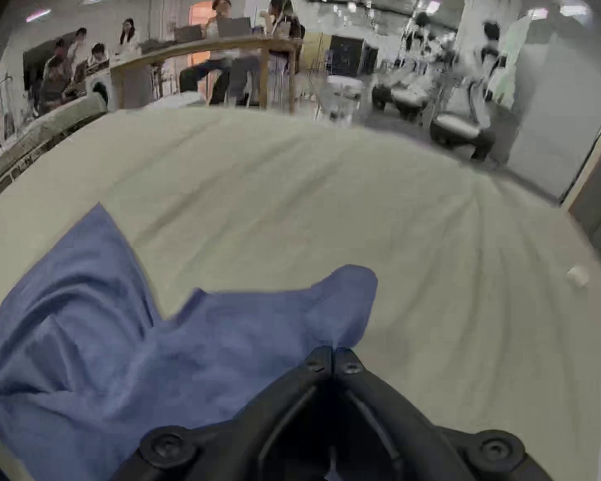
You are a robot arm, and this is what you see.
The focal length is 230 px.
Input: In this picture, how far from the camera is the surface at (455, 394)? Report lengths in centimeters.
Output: 14.0cm.
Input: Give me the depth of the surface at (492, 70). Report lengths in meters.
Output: 1.288m.
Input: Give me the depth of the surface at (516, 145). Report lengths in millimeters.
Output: 1625mm.
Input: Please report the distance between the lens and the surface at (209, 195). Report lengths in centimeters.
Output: 31.3cm.
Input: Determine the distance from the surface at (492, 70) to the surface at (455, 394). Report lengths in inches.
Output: 103.7in.
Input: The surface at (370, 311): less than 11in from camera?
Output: Yes.
